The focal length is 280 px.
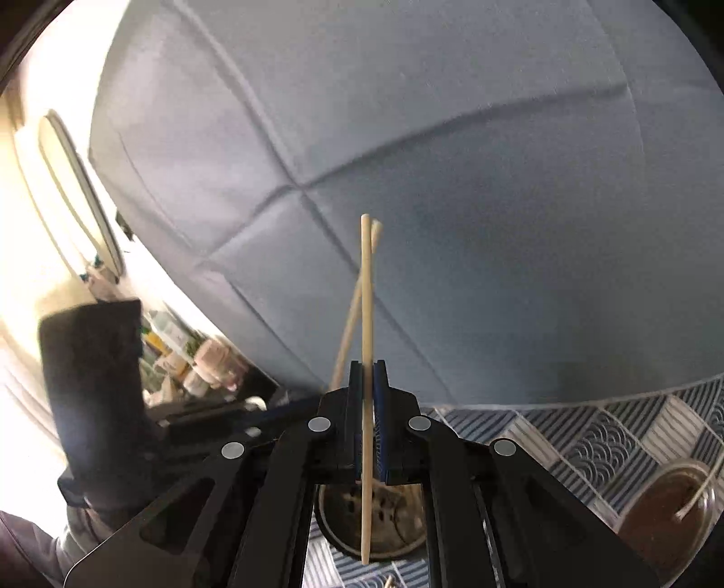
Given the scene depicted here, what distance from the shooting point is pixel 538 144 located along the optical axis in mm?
98

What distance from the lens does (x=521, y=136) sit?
0.10m

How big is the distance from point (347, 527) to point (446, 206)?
0.786 ft

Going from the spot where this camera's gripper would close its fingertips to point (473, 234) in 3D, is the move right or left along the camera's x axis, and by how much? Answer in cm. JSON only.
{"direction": "right", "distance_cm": 6.5}

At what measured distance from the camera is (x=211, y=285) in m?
0.34

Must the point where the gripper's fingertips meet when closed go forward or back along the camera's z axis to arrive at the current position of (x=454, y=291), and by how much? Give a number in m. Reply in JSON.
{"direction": "forward", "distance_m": 0.060}

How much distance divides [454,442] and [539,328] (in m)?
0.16

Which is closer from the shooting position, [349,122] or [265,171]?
[349,122]

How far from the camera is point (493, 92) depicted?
0.295 feet

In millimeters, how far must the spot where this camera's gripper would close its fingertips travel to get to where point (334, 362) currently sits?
231

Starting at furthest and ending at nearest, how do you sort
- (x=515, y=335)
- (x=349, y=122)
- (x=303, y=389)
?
(x=303, y=389) → (x=515, y=335) → (x=349, y=122)

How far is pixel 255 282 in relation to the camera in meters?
0.28

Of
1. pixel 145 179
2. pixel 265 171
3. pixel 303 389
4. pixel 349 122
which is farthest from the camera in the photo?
pixel 303 389

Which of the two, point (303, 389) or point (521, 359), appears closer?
point (521, 359)

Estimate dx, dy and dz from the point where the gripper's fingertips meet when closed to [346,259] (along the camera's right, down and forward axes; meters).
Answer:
(-0.012, -0.067, 0.078)

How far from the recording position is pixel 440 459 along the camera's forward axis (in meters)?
0.06

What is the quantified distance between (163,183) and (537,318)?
0.37m

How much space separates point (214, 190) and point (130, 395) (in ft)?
0.58

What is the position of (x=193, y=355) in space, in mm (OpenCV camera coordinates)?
(-371, 121, 529)

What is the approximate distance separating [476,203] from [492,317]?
0.308 ft

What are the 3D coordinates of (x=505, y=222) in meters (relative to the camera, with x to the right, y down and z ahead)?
(0.081, -0.044, 0.137)

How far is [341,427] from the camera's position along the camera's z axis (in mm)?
78

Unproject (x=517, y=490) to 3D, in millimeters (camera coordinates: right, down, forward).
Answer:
(38, 47, 49)

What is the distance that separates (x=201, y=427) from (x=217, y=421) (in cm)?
1.2

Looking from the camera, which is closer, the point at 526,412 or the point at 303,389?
the point at 526,412

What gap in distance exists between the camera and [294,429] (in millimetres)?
74

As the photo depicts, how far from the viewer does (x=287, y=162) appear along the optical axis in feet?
0.53
